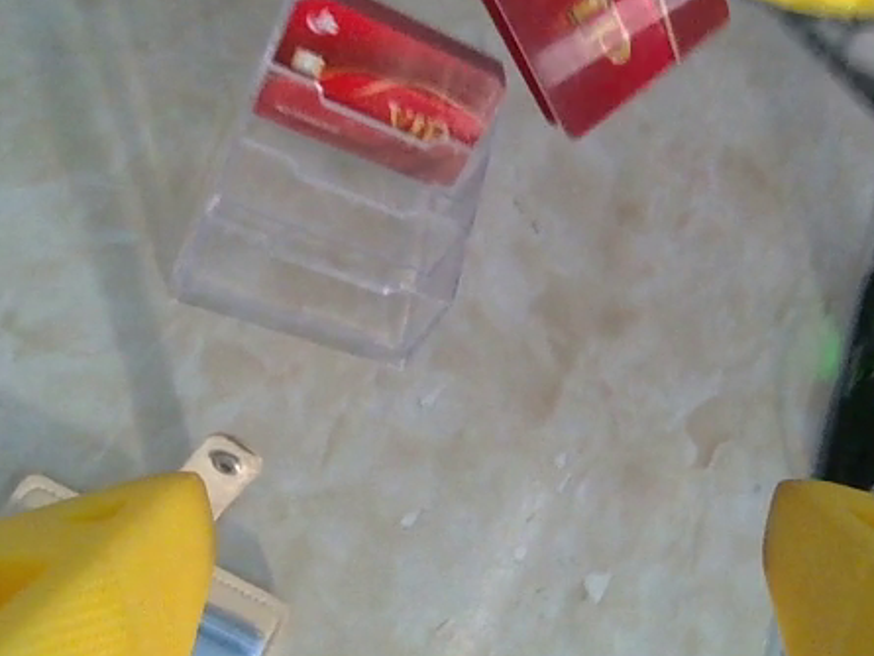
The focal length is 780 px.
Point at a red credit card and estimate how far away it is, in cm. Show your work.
Location: (366, 81)
Edges: (280, 42), (486, 130)
Span in pixels = sqrt((486 - 280)**2 + (130 - 42)**2) = 224 px
True span ~ 9.2 cm
Distance from the camera = focal length * true span / span in pixels = 780 * 9.2 / 224 = 32.0 cm
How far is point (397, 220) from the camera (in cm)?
37.2
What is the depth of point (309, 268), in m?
0.341
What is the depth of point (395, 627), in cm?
30.3
